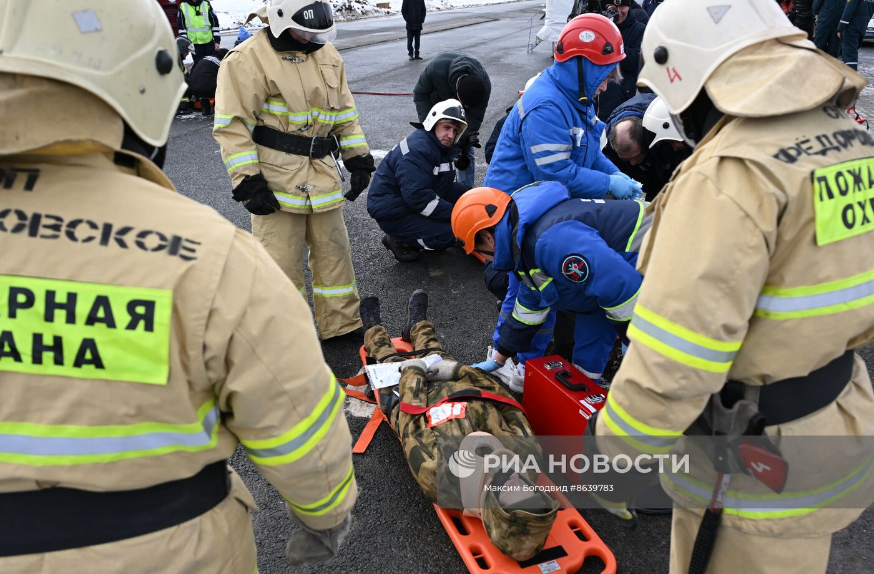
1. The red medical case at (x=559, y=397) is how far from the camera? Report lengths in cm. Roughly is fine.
305 cm
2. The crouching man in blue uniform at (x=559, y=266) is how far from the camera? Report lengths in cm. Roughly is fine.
296 cm
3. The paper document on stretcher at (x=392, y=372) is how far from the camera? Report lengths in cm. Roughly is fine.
330 cm
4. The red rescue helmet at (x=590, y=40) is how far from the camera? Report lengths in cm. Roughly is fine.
359 cm
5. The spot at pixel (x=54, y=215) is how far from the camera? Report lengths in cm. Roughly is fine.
166 cm
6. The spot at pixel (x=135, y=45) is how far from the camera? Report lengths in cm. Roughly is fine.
175 cm
